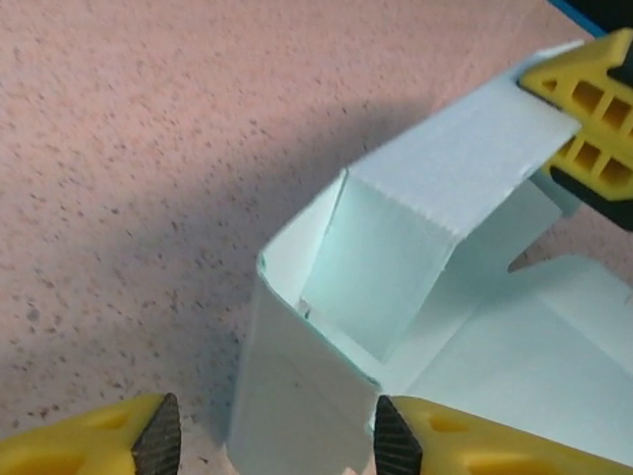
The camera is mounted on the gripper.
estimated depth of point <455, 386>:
24.9cm
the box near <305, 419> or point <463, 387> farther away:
Point <463, 387>
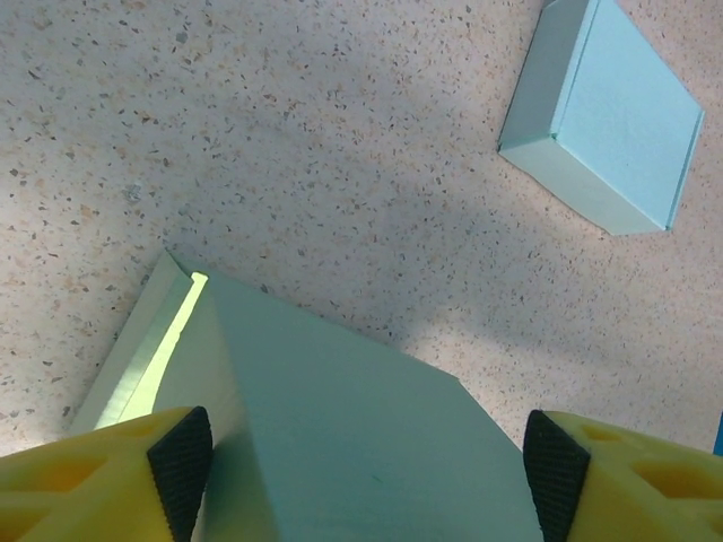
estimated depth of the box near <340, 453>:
11.9cm
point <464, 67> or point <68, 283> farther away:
Point <464, 67>
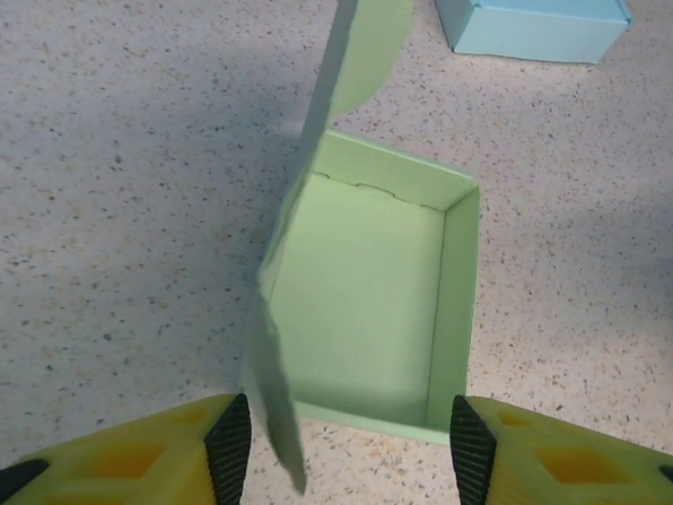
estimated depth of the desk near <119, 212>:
24.8cm
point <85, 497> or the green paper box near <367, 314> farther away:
The green paper box near <367, 314>
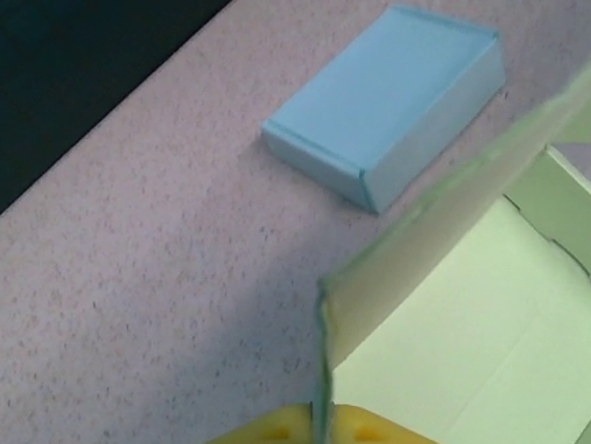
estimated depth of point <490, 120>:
38.6cm
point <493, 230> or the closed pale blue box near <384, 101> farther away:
The closed pale blue box near <384, 101>
